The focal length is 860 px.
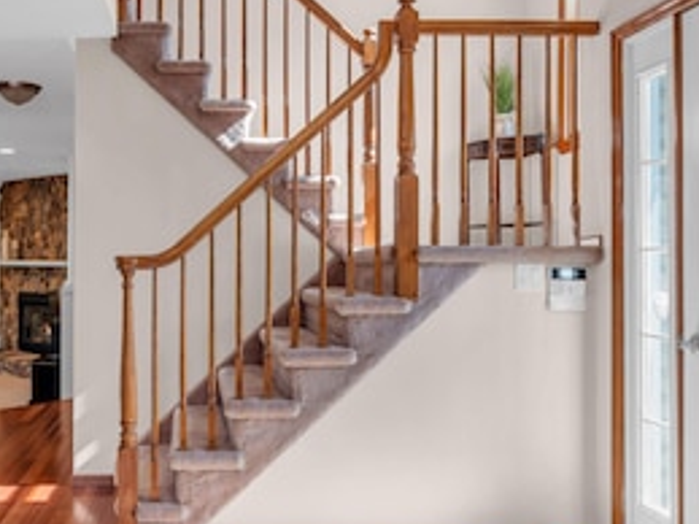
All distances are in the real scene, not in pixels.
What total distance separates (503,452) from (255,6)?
2.95 m

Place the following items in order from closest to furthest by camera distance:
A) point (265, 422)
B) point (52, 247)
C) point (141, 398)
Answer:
point (265, 422)
point (141, 398)
point (52, 247)

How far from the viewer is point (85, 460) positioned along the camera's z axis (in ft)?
13.9

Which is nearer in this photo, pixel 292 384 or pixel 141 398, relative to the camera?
pixel 292 384

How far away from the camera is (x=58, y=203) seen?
34.1 feet

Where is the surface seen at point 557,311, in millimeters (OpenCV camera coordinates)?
(814, 205, 3692)

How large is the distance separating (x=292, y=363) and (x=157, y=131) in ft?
5.09

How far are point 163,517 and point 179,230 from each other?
1.52 metres

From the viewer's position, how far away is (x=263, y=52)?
4.64 meters

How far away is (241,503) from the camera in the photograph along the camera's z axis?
3.49 metres

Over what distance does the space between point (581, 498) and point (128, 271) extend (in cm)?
207

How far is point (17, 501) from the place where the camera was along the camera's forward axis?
404 cm

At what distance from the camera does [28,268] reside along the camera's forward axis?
10.4 meters

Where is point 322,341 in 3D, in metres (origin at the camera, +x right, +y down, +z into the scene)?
(-0.13, 0.33, 3.55)

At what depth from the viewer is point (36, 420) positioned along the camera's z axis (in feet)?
20.6

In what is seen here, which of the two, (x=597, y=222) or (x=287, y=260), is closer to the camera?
(x=597, y=222)

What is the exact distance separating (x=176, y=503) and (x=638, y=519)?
1.75m

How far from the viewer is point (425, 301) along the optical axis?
142 inches

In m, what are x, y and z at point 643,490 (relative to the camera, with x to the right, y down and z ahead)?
(1.06, 0.85, 3.42)

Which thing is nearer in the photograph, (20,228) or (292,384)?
(292,384)

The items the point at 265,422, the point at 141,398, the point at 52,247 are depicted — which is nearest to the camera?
the point at 265,422

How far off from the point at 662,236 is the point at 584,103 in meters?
0.79

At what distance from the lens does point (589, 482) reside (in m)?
3.72
